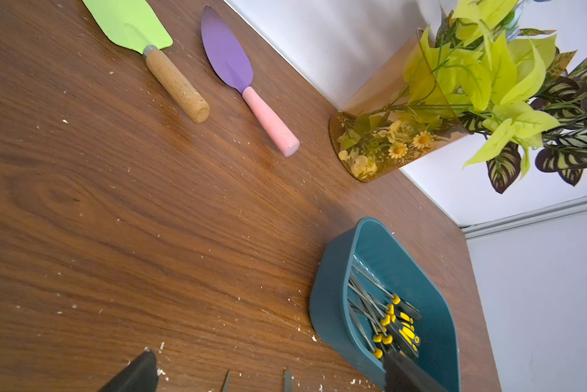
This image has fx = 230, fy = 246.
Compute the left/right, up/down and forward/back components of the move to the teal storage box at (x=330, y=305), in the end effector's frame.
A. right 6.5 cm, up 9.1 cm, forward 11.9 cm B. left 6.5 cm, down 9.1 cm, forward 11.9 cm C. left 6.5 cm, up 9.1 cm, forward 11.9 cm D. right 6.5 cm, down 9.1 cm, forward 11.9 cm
D.
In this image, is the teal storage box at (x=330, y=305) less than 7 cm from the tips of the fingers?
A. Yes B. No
B.
